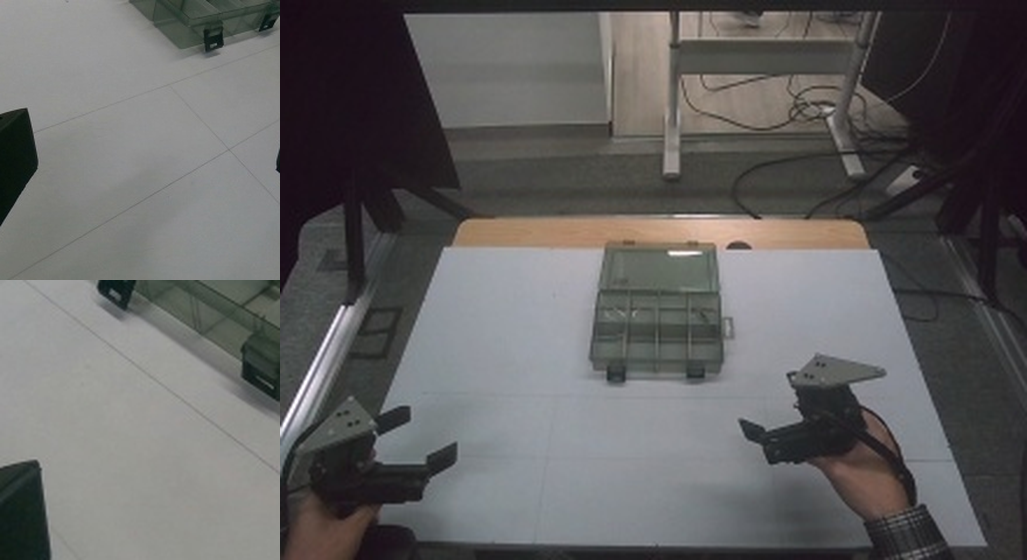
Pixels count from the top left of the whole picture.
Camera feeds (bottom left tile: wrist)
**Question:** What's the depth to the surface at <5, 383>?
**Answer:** 28.2 cm

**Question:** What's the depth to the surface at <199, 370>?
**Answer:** 25.7 cm

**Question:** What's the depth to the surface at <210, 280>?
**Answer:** 25.0 cm

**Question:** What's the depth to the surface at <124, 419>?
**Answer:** 24.8 cm

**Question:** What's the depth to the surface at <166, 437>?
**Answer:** 23.4 cm

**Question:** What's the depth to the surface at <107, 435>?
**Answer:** 24.3 cm

